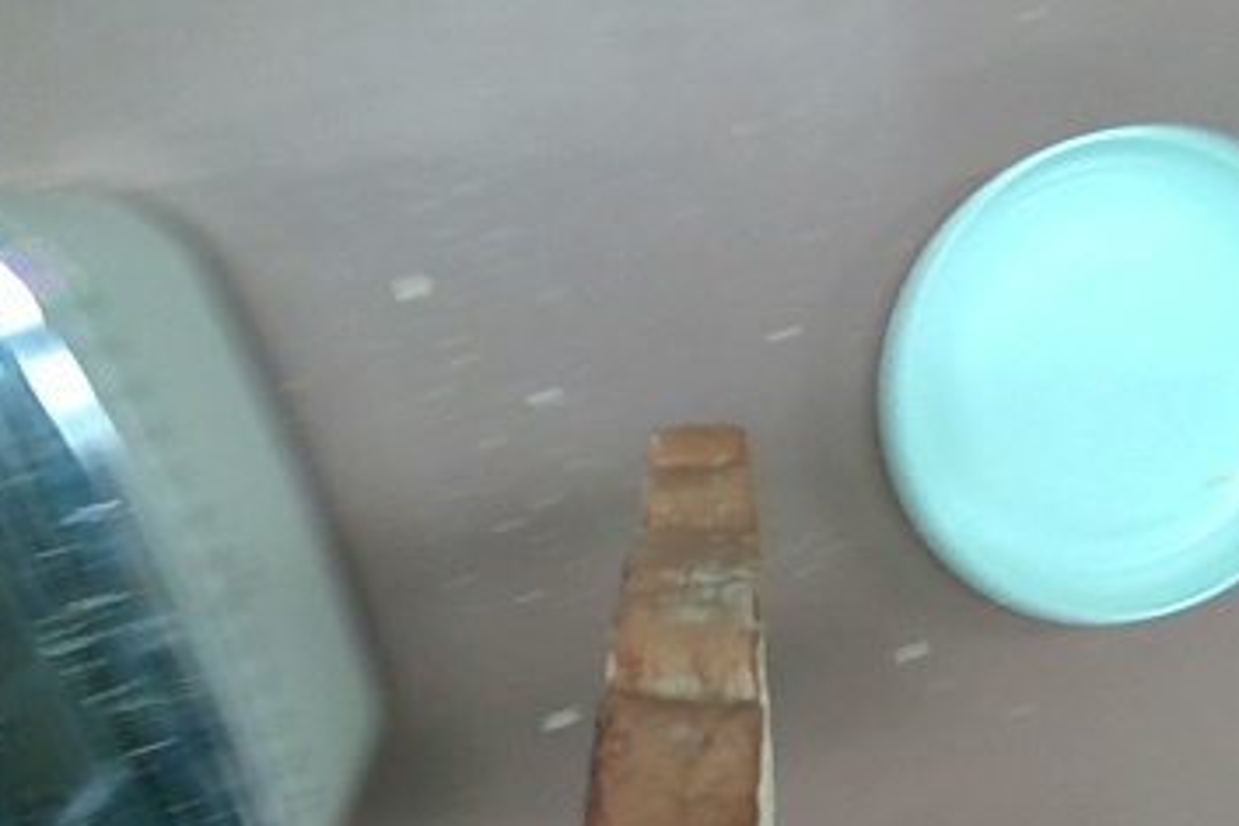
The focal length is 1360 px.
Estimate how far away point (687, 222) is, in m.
0.53
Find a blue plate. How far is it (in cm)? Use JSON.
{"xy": [1121, 393], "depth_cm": 56.1}
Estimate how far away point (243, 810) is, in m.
0.38
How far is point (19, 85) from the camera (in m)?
0.48
